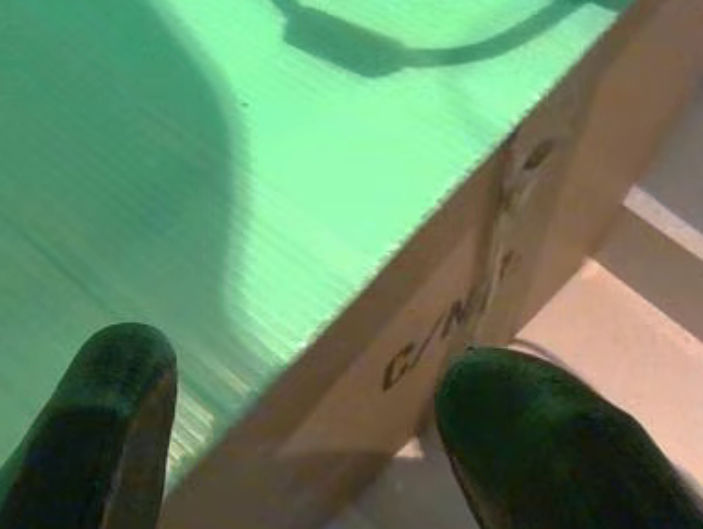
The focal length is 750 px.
- greater camera distance (the surface at (462, 411), the surface at (411, 135)): the surface at (411, 135)
- depth of the surface at (214, 168): 7.2 inches
- the surface at (271, 211) depth (from camera): 7.0 inches
